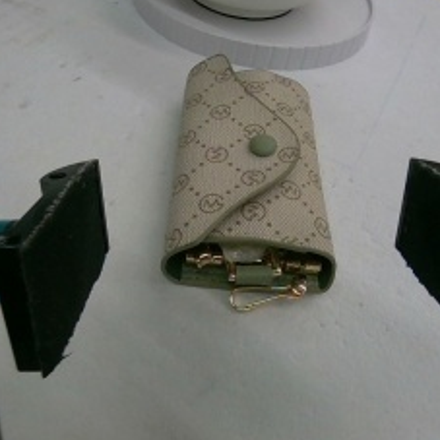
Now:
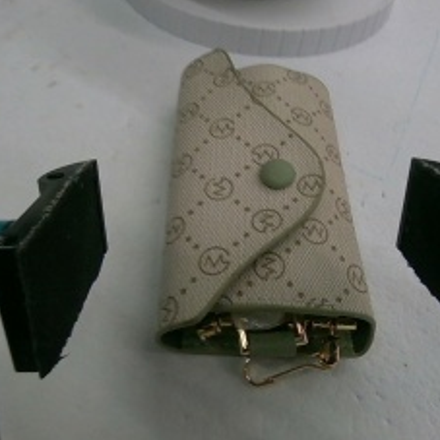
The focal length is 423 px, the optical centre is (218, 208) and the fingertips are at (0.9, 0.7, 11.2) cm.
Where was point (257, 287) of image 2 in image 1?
[243, 225]
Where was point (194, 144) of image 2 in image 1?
[198, 123]
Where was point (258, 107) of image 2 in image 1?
[250, 97]
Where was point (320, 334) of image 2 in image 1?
[292, 274]
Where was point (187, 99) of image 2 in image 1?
[192, 91]
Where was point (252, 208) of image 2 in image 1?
[242, 168]
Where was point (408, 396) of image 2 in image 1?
[361, 326]
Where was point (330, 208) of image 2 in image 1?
[304, 176]
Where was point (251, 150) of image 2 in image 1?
[243, 128]
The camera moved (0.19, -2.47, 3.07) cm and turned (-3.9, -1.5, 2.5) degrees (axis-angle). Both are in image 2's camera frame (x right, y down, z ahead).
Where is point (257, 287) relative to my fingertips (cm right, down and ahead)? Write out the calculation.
In image 1: (243, 225)
Lens distortion: small
With the camera's turn undone = (243, 225) rotated by (3.9, 1.5, -2.5) degrees = (254, 195)
Parallax in y = 195 − 287 = -92 px
Pixels from centre = 195 − 208 = -13 px
Depth = (focal length × move down − pixels from centre × move ahead) / parallax = (423 × (-2.47) − (-13) × 3.07) / (-92) = (-1044.81 − (-39.91)) / (-92) = -1004.9 / (-92) = 10.9 cm
Right of the camera = (x − centre x) × depth / focal length = (257 − 218) × 10.9 / 423 = 1.0 cm
Down from the camera = (y − centre y) × depth / focal length = (287 − 208) × 10.9 / 423 = 2.0 cm
From the fingertips = (right, down, depth) − fingertips = (1.0, 2.0, 10.9) − (0.9, 0.7, 11.2) = (0.1, 1.3, -0.3) cm
If I closed now, would that point be between the fingertips? maybe
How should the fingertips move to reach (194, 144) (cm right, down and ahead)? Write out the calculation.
In image 1: (198, 123)
Lens distortion: small
With the camera's turn undone = (198, 123) rotated by (3.9, 1.5, -2.5) degrees = (204, 93)
Parallax in y = 93 − 144 = -51 px
Pixels from centre = 93 − 208 = -115 px
Depth = (focal length × move down − pixels from centre × move ahead) / parallax = (423 × (-2.47) − (-115) × 3.07) / (-51) = (-1044.81 − (-353.05)) / (-51) = -691.76 / (-51) = 13.6 cm
Right of the camera = (x − centre x) × depth / focal length = (194 − 218) × 13.6 / 423 = -0.8 cm
Down from the camera = (y − centre y) × depth / focal length = (144 − 208) × 13.6 / 423 = -2.1 cm
From the fingertips = (right, down, depth) − fingertips = (-0.8, -2.1, 13.6) − (0.9, 0.7, 11.2) = (-1.7, -2.8, 2.4) cm
If I closed now, would that point be between the fingertips? no
